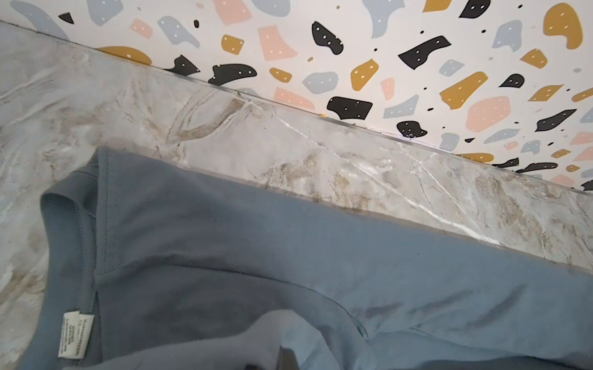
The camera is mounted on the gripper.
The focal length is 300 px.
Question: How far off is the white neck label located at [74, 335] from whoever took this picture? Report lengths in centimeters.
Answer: Around 18.9 centimetres.

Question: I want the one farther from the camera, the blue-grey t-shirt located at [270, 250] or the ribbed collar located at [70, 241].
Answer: The blue-grey t-shirt.

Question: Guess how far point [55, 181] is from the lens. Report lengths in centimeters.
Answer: Around 22.3 centimetres.

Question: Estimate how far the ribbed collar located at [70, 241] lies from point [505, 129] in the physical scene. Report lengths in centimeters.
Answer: Around 51.2 centimetres.

